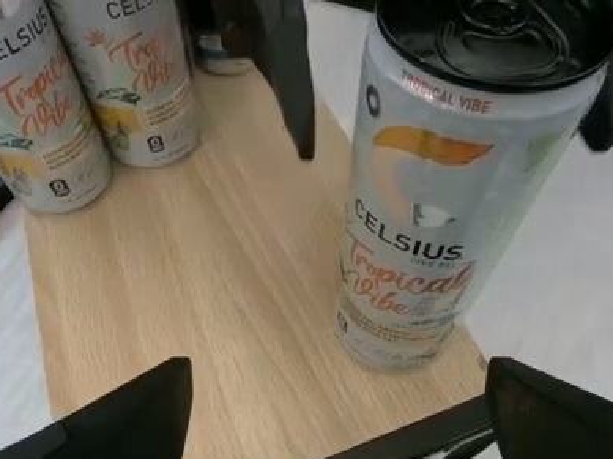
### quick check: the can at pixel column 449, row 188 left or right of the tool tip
Going by the photo, right.

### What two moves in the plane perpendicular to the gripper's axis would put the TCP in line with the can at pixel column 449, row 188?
Move 2.9 centimetres to the right and 3.6 centimetres up.

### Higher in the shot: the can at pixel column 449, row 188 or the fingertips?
The can at pixel column 449, row 188 is higher in the shot.

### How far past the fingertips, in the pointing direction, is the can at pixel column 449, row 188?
Around 2.8 centimetres to go.

